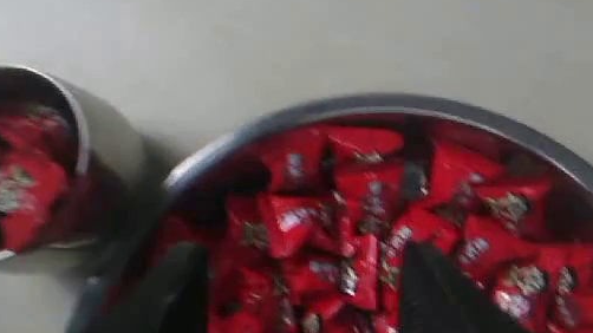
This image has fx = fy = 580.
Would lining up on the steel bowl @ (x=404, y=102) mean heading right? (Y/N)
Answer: Y
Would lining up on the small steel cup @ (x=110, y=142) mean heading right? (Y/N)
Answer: N
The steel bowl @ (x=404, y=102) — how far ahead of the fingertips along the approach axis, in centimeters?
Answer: 11.1
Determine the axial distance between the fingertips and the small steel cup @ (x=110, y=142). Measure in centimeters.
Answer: 9.0
